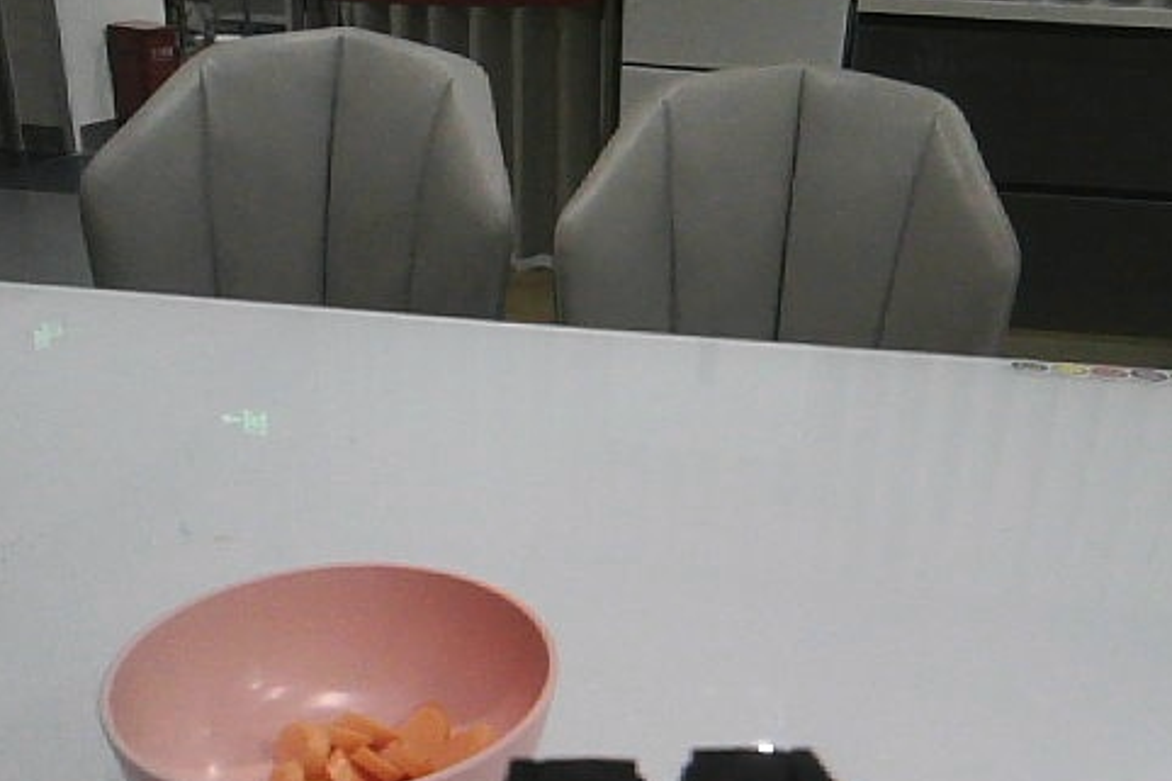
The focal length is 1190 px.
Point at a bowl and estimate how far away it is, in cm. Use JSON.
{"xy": [271, 653], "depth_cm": 41.4}
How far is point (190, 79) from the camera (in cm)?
134.8
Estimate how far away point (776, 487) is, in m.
0.656
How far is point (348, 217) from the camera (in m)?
1.382
